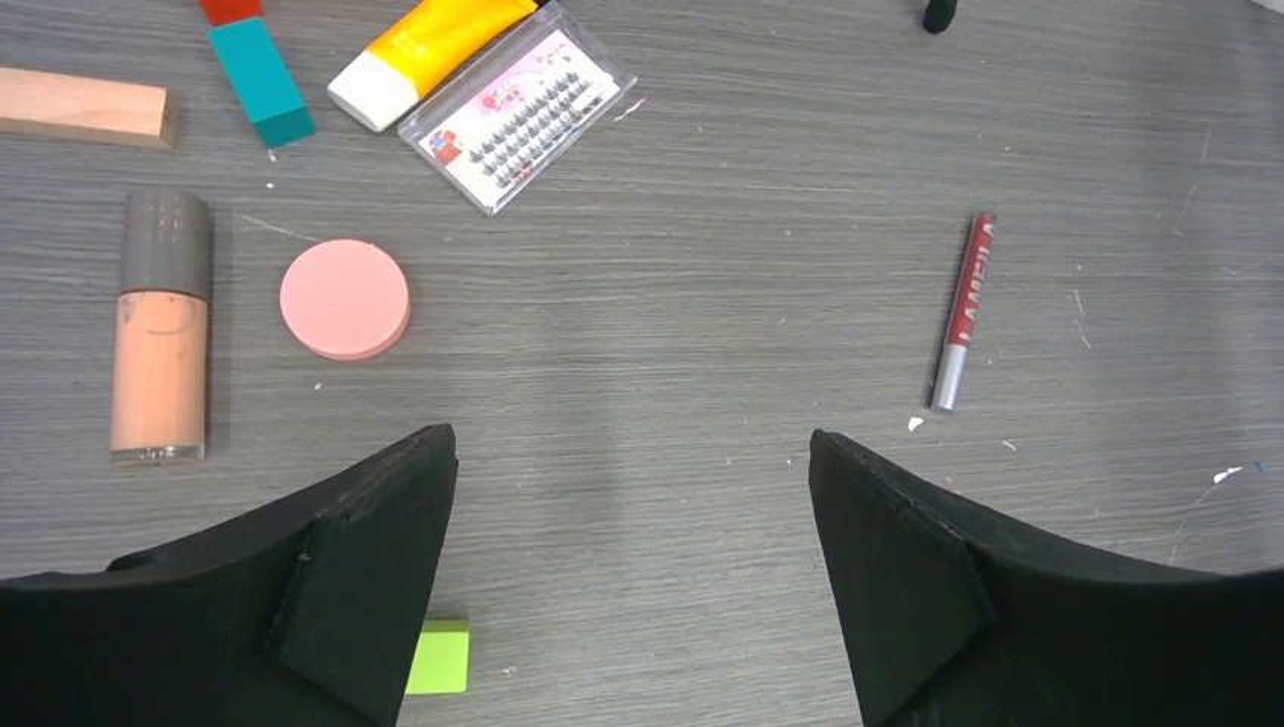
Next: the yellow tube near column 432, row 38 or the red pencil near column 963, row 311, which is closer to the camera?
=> the yellow tube
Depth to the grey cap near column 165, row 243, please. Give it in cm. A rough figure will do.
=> 27cm
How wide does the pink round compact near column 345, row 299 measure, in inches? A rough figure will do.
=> 2in
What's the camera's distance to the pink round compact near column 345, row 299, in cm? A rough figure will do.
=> 30cm
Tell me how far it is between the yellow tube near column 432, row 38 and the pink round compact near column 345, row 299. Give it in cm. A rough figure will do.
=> 14cm
